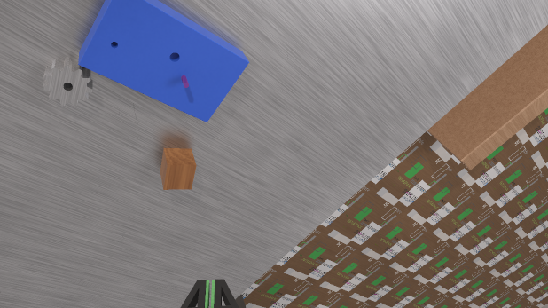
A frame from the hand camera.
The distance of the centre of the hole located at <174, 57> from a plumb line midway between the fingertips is 1.8 centimeters.
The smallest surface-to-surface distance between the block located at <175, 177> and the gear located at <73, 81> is 9.6 centimeters.
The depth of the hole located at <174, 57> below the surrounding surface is 0.6 centimeters.
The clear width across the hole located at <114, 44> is 0.5 centimeters.
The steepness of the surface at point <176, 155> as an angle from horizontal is 90 degrees.
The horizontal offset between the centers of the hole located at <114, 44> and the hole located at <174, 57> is 4.8 centimeters.
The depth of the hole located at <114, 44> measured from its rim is 0.6 centimeters.
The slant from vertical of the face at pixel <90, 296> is 90 degrees.
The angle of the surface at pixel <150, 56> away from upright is 90 degrees.
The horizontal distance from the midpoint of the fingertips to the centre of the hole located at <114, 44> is 3.0 centimeters.
